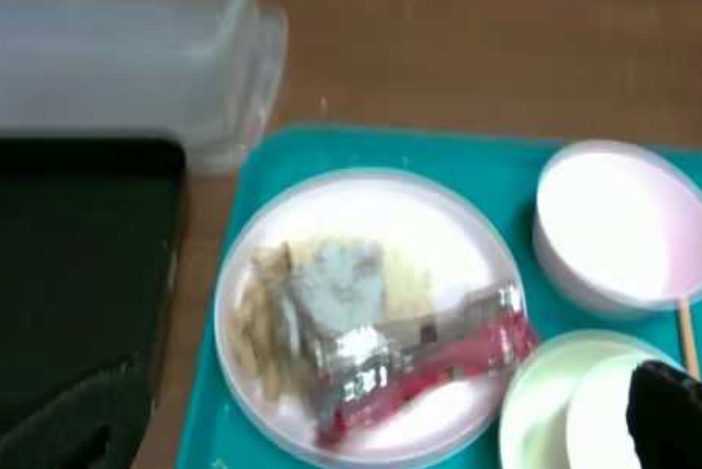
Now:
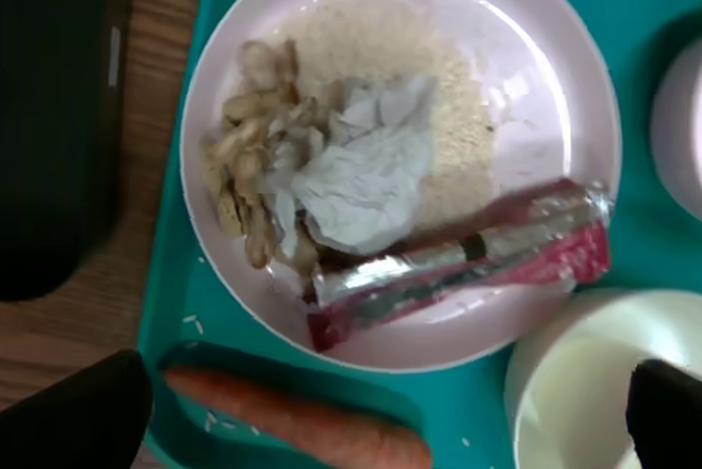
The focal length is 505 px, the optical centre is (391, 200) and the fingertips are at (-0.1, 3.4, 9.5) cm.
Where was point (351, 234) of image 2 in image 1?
[334, 321]
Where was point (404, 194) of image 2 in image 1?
[367, 295]
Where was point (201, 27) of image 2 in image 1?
[228, 240]
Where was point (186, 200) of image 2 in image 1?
[220, 354]
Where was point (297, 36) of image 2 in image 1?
[289, 238]
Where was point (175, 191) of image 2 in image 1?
[210, 351]
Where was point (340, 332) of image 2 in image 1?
[342, 416]
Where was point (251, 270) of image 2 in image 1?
[268, 404]
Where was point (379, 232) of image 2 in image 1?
[354, 321]
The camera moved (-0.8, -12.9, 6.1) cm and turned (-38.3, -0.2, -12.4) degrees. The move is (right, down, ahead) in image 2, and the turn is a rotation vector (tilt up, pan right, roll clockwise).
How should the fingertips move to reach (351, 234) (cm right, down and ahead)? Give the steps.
Match in image 1: (334, 321)
Lens distortion: small
With the camera's turn undone = (334, 321) rotated by (38.3, 0.2, 12.4) degrees = (345, -48)
Shift in y = -48 - 234 = -282 px
Pixels from centre = -48 - 200 = -248 px
Depth = (focal length * move down - pixels from centre * move ahead) / shift = (505 * (-12.9) - (-248) * 6.1) / (-282) = (-6514.5 - (-1512.8)) / (-282) = -5001.7 / (-282) = 17.7 cm
Right of the camera = (x - centre x) * depth / focal length = (351 - 391) * 17.7 / 505 = -1.4 cm
Down from the camera = (y - centre y) * depth / focal length = (234 - 200) * 17.7 / 505 = 1.2 cm
Offset = (right, down, depth) - fingertips = (-1.4, 1.2, 17.7) - (-0.1, 3.4, 9.5) = (-1.3, -2.2, 8.2) cm
Between the fingers? no
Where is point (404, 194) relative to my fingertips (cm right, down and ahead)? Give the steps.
Match in image 1: (367, 295)
Lens distortion: small
With the camera's turn undone = (367, 295) rotated by (38.3, 0.2, 12.4) degrees = (385, -70)
Shift in y = -70 - 194 = -264 px
Pixels from centre = -70 - 200 = -270 px
Depth = (focal length * move down - pixels from centre * move ahead) / shift = (505 * (-12.9) - (-270) * 6.1) / (-264) = (-6514.5 - (-1647)) / (-264) = -4867.5 / (-264) = 18.4 cm
Right of the camera = (x - centre x) * depth / focal length = (404 - 391) * 18.4 / 505 = 0.5 cm
Down from the camera = (y - centre y) * depth / focal length = (194 - 200) * 18.4 / 505 = -0.2 cm
Offset = (right, down, depth) - fingertips = (0.5, -0.2, 18.4) - (-0.1, 3.4, 9.5) = (0.6, -3.6, 8.9) cm
Between the fingers? no
